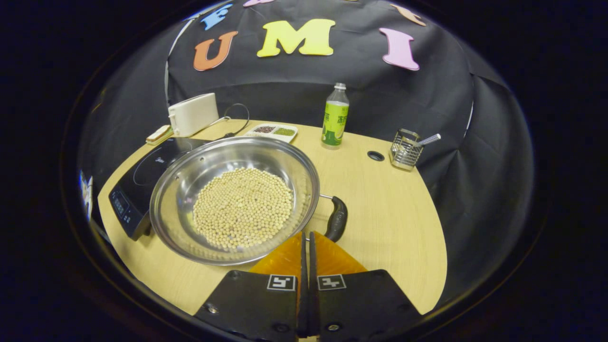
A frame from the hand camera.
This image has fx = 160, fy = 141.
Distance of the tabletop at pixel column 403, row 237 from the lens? 0.212 m.
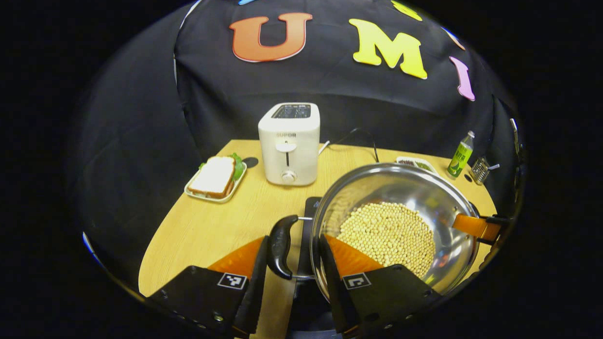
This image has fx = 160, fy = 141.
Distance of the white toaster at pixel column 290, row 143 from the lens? 0.274 m.
